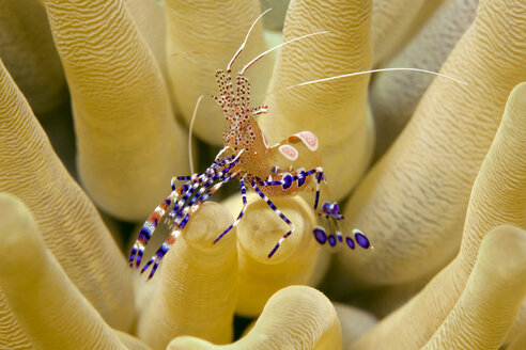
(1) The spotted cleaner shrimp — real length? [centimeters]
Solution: 4.0
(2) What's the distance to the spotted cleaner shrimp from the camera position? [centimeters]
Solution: 8.1
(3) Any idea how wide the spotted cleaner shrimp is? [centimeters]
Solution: 2.3
